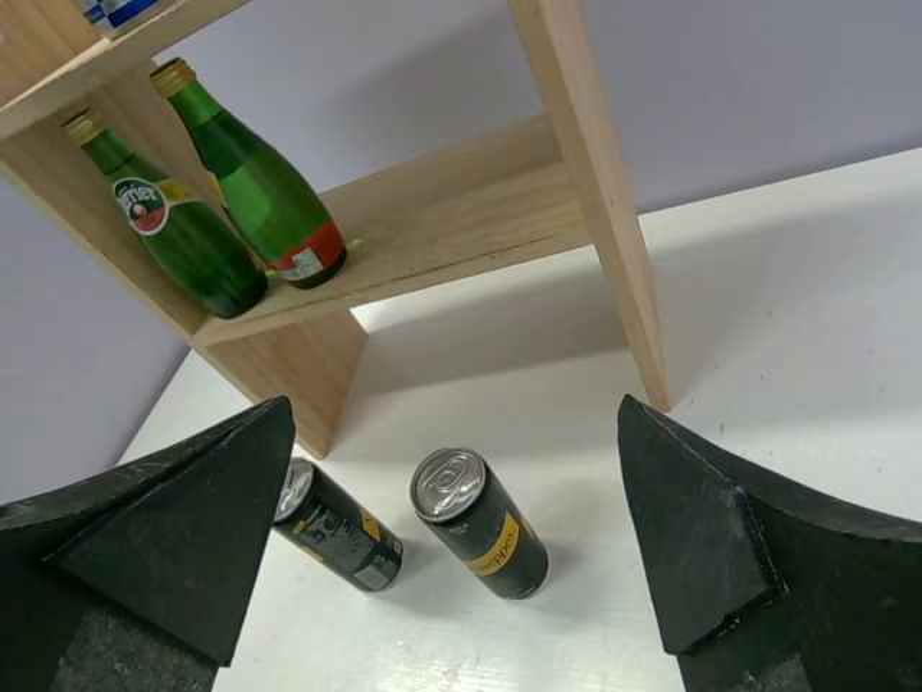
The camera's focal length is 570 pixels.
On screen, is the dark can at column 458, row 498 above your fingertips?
No.
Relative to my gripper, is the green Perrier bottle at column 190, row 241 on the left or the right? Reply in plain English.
The green Perrier bottle at column 190, row 241 lies to the gripper's left.
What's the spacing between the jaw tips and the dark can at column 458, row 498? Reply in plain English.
From the end effector fingertips to the dark can at column 458, row 498 it is 226 millimeters.
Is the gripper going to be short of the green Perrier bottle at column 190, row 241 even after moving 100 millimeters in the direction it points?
yes
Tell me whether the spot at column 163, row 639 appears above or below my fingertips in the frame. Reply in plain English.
The spot at column 163, row 639 appears below the fingertips in the frame.
